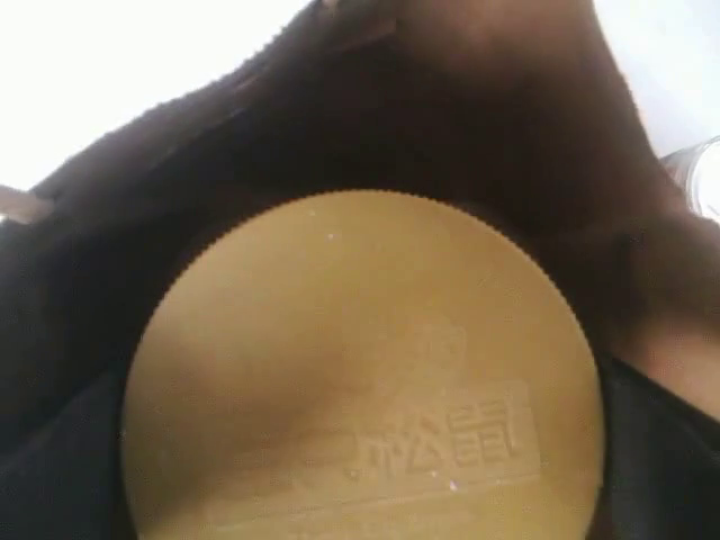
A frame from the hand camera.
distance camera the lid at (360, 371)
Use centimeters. 10.2
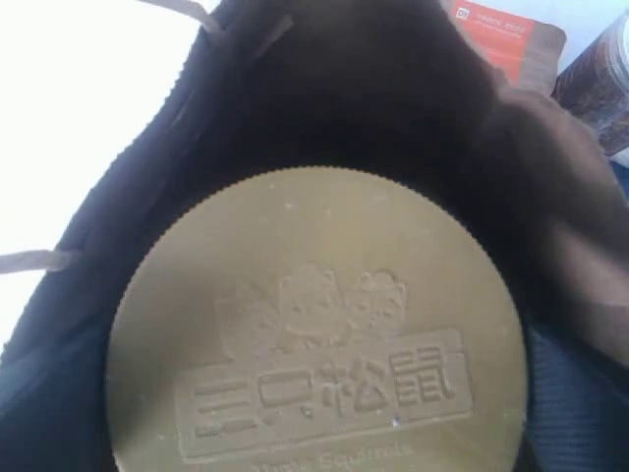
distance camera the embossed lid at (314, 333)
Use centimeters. 10.3
